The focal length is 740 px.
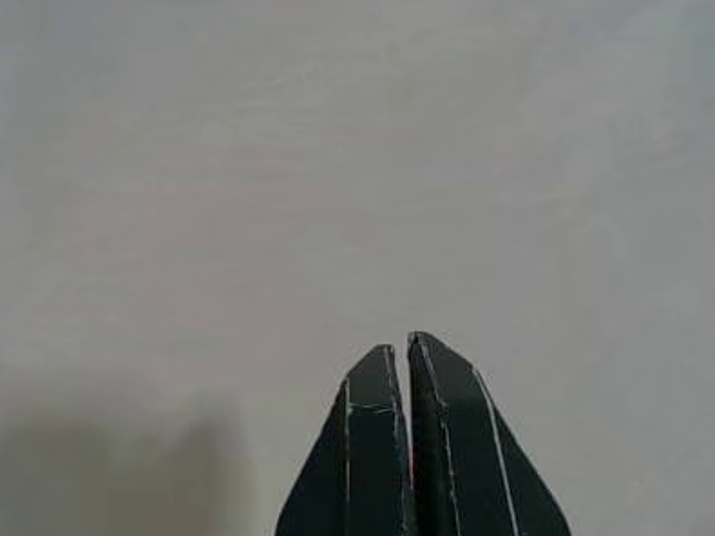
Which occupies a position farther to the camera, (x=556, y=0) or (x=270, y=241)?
(x=556, y=0)

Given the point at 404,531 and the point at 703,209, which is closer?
the point at 404,531

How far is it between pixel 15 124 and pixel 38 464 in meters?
0.153

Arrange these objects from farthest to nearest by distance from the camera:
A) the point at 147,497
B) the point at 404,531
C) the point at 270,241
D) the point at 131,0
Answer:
the point at 131,0 > the point at 270,241 > the point at 147,497 > the point at 404,531

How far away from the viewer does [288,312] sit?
0.267m

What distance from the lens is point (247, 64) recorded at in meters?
0.328

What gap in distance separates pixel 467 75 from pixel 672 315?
0.437 feet

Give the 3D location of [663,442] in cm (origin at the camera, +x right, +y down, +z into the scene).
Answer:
(10.1, 5.8, 24.6)

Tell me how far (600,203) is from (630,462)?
102 millimetres

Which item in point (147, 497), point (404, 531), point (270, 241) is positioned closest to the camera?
point (404, 531)

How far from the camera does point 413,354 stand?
3.82 inches

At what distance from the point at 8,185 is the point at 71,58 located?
0.073 meters

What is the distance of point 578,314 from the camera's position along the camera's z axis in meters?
0.269

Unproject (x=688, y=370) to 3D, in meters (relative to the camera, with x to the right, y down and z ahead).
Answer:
(0.115, 0.036, 0.259)

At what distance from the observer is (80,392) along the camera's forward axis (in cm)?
25.0

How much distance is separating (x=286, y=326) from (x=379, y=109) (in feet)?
0.356

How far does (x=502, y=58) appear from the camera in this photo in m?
0.330

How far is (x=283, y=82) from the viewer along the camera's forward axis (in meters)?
0.322

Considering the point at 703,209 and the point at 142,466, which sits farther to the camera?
the point at 703,209

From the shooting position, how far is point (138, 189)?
11.56 inches

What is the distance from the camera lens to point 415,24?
0.341 metres

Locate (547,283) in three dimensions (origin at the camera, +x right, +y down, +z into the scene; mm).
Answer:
(70, 6, 274)
